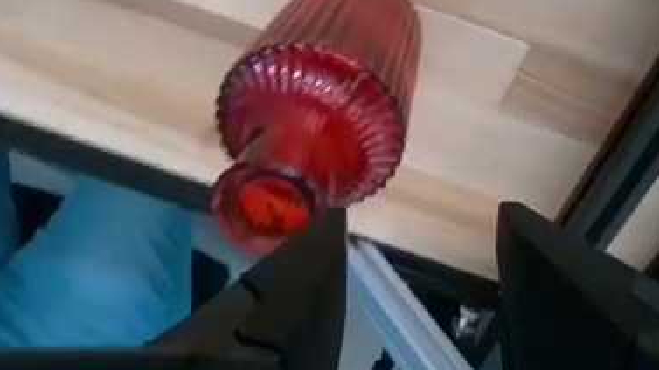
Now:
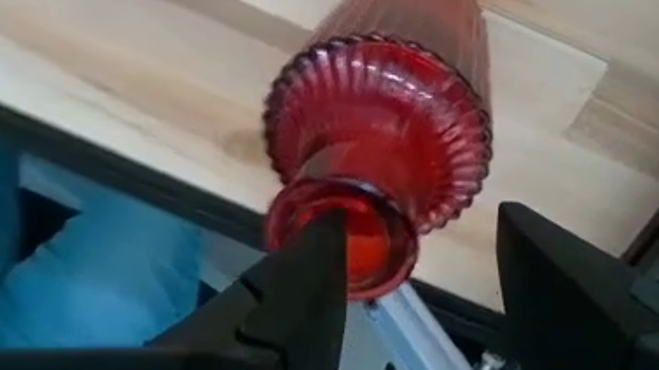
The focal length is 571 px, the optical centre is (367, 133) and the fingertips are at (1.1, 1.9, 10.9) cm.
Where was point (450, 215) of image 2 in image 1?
[371, 187]
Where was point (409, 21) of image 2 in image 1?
[331, 27]
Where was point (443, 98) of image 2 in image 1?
[354, 93]
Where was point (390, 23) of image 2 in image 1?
[314, 30]
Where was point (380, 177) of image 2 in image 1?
[302, 161]
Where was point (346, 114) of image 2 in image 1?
[276, 110]
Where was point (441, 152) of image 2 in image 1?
[355, 137]
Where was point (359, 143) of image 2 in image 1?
[284, 134]
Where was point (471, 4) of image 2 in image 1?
out of view
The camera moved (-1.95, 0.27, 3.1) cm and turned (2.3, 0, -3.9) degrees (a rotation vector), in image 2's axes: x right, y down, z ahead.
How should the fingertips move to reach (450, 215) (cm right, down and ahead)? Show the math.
In image 1: (371, 187)
Lens distortion: small
Without the rotation = (371, 187) rotated by (-2.3, 0, 3.9) degrees = (367, 210)
Parallax in x = 367 - 450 = -83 px
Pixels from centre = 367 - 367 = 0 px
Depth = (focal length * move right - pixels from centre * move ahead) / parallax = (571 * (-1.95) - 0 * 3.1) / (-83) = (-1113.45 - 0) / (-83) = -1113.45 / (-83) = 13.4 cm
Right of the camera = (x - centre x) * depth / focal length = (450 - 367) * 13.4 / 571 = 1.9 cm
Down from the camera = (y - centre y) * depth / focal length = (215 - 133) * 13.4 / 571 = 1.9 cm
From the fingertips = (right, down, depth) - fingertips = (1.9, 1.9, 13.4) - (1.1, 1.9, 10.9) = (0.8, 0.0, 2.5) cm
Would the fingertips close on that exact spot? no
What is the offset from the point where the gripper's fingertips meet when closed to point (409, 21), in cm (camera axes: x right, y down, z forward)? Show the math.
In image 1: (331, 27)
Lens distortion: small
Without the rotation = (331, 27) rotated by (-2.3, 0, 3.9) degrees = (338, 48)
Parallax in x = 338 - 409 = -71 px
Pixels from centre = 338 - 367 = -29 px
Depth = (focal length * move right - pixels from centre * move ahead) / parallax = (571 * (-1.95) - (-29) * 3.1) / (-71) = (-1113.45 - (-89.9)) / (-71) = -1023.55 / (-71) = 14.4 cm
Right of the camera = (x - centre x) * depth / focal length = (409 - 367) * 14.4 / 571 = 1.1 cm
Down from the camera = (y - centre y) * depth / focal length = (21 - 133) * 14.4 / 571 = -2.8 cm
From the fingertips = (right, down, depth) - fingertips = (1.1, -2.8, 14.4) - (1.1, 1.9, 10.9) = (0.0, -4.7, 3.5) cm
Would the fingertips close on that exact spot? no
